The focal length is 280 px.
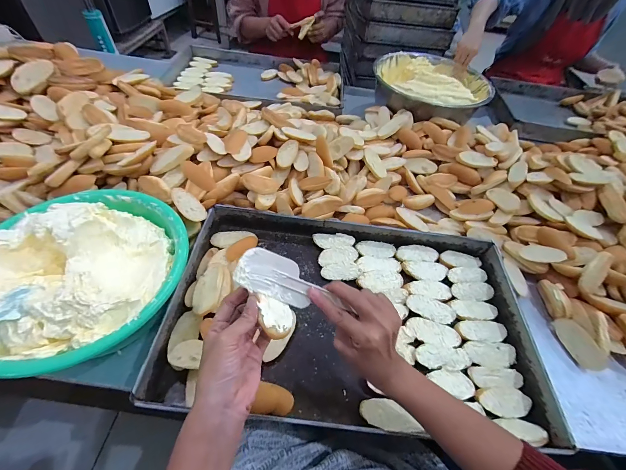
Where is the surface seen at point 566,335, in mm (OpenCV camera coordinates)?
(476, 189, 528)

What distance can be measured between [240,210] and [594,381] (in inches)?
28.40

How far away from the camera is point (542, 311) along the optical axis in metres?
0.565

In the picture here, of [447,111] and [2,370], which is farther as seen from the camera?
[447,111]

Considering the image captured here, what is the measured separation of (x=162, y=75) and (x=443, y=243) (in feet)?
3.239

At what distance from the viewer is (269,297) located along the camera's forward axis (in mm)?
328

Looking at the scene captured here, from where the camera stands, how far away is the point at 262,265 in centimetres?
33.0

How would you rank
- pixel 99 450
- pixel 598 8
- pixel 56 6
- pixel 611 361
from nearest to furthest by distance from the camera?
pixel 611 361 → pixel 99 450 → pixel 598 8 → pixel 56 6

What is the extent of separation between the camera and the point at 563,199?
66.6 centimetres

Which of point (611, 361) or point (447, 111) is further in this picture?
point (447, 111)

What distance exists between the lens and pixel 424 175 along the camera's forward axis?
773 millimetres

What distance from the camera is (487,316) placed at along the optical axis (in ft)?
1.751

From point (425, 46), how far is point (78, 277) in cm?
131.1

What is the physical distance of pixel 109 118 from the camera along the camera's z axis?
24.92 inches

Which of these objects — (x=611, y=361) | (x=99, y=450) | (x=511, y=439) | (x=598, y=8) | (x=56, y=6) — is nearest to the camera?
(x=511, y=439)

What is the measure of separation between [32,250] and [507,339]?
808mm

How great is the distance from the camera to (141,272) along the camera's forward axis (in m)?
0.474

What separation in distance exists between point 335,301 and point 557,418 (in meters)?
0.381

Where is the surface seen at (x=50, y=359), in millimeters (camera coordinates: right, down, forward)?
(-328, 156, 351)

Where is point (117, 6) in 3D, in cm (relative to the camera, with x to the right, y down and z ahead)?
(-128.8, -150.6, 185.6)

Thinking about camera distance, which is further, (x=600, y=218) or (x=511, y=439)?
(x=600, y=218)

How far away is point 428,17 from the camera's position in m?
1.045

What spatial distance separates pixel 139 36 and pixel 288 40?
5.286ft
